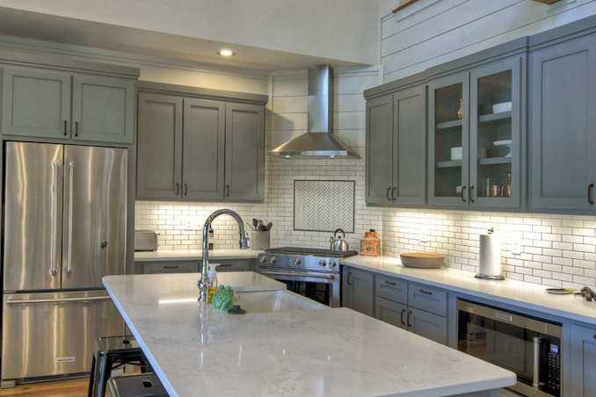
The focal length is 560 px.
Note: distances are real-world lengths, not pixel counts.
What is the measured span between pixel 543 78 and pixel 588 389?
1.68 m

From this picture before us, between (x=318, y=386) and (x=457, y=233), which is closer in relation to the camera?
(x=318, y=386)

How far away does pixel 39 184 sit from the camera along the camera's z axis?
4176 mm

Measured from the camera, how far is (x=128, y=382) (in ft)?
7.86

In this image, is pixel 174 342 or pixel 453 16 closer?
pixel 174 342

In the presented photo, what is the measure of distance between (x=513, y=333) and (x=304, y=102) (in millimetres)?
3285

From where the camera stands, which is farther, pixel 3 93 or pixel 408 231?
pixel 408 231

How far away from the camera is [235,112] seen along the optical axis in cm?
529

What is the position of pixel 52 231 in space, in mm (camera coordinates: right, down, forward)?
(-1856, 248, 4208)

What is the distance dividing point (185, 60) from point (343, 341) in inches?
156

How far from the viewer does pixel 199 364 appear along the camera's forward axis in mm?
1716

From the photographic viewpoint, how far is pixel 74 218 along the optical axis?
169 inches

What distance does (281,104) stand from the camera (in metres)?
5.68

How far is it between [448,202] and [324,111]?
187 cm

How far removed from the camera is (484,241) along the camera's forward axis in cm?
379

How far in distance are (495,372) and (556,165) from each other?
71.0 inches

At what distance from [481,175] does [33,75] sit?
3322 millimetres

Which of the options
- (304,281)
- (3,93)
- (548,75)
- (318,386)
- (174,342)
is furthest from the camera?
(304,281)

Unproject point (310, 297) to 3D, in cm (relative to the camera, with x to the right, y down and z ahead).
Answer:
(11, 89, 505)

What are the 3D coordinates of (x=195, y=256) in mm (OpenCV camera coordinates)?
(-902, 512, 4908)

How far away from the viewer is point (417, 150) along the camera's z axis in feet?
14.1

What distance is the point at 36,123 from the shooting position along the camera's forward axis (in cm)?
419

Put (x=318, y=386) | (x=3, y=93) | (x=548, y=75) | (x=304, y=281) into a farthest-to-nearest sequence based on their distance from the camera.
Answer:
(x=304, y=281) → (x=3, y=93) → (x=548, y=75) → (x=318, y=386)
